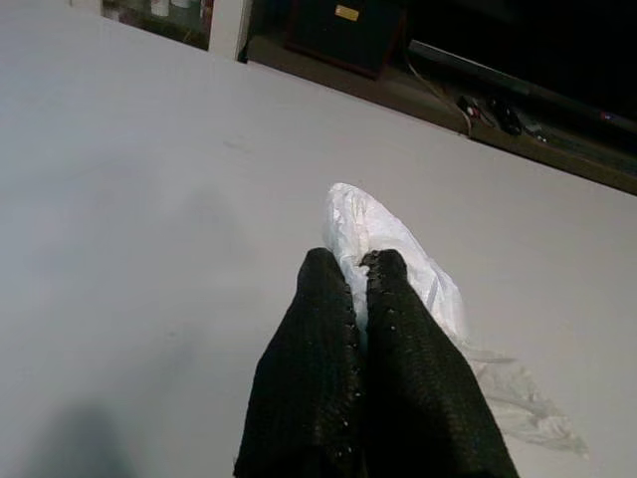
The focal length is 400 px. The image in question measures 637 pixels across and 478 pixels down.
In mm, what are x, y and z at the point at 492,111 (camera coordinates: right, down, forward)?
(417, -303, 971)

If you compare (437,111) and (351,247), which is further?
(437,111)

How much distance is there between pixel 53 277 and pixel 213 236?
9.1 cm

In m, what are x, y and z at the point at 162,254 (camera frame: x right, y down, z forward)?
(-0.095, 0.011, 0.241)

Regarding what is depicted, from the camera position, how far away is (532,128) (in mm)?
966

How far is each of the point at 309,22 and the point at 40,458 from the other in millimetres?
888

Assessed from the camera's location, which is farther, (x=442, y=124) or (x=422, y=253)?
(x=442, y=124)

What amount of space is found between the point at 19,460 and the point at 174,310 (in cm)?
8.6

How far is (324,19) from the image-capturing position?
2.775ft

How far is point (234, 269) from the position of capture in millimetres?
249

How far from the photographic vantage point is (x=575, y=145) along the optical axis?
976 millimetres

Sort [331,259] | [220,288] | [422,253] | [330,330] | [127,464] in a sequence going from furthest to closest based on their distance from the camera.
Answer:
[220,288], [127,464], [422,253], [331,259], [330,330]

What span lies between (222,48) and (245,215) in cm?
71.4

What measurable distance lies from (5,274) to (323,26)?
0.82m

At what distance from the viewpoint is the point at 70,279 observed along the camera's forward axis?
0.692 feet

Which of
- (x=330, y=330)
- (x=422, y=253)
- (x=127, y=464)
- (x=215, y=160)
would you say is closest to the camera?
(x=330, y=330)

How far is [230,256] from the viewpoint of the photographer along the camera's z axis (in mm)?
255

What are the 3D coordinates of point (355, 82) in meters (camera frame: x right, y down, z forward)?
(0.079, -0.341, 0.890)

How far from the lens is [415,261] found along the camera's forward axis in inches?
4.53

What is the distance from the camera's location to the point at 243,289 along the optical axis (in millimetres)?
239

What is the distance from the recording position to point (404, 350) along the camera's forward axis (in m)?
0.06

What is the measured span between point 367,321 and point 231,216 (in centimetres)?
22.3

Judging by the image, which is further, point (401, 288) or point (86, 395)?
point (86, 395)
